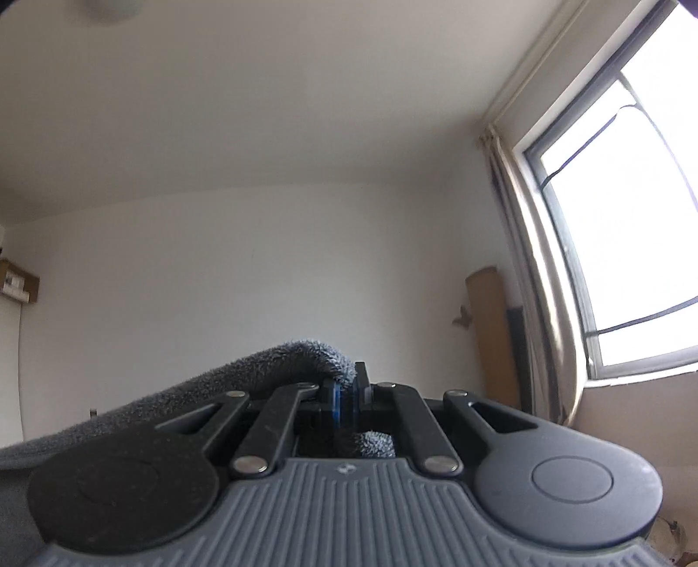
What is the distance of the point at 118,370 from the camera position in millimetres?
1632

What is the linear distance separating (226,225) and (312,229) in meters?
0.58

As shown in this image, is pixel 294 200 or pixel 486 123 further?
pixel 294 200

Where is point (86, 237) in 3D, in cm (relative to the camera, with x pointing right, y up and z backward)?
(-191.6, 41.0, -178.8)

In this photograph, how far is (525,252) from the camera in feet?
4.78

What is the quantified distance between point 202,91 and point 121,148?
0.64 m

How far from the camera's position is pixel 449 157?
2.10m

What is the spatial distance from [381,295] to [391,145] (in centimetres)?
98.3

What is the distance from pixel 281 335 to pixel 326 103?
1348mm

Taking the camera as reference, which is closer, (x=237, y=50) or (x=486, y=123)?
(x=237, y=50)

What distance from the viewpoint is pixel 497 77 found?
1.43 m

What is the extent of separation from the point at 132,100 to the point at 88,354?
1.59 m

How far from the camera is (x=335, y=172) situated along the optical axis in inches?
83.60

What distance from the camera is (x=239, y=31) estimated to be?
3.376 feet

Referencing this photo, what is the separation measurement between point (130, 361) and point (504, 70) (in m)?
2.84

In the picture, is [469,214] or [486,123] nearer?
[486,123]

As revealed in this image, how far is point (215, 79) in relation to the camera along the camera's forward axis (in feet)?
4.09

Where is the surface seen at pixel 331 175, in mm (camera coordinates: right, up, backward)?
(-108, 811, -2152)

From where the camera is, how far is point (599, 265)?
122.5 centimetres

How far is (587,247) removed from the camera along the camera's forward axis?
1.29m

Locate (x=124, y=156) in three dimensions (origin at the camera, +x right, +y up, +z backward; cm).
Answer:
(-135.1, 82.5, -149.8)
